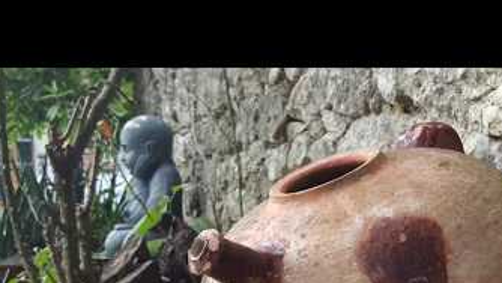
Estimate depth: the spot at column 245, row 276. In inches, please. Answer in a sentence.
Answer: The distance between the lens and the spot at column 245, row 276 is 43 in.
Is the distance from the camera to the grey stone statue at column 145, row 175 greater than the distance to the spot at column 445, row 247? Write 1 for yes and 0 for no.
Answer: 1
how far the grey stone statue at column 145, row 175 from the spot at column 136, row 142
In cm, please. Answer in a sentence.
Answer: As the crow flies, the grey stone statue at column 145, row 175 to the spot at column 136, row 142 is 9 cm.
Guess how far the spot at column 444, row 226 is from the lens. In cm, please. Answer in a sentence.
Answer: Seen from the camera, the spot at column 444, row 226 lies at a depth of 108 cm.
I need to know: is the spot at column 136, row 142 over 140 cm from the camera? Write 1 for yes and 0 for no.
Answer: 1
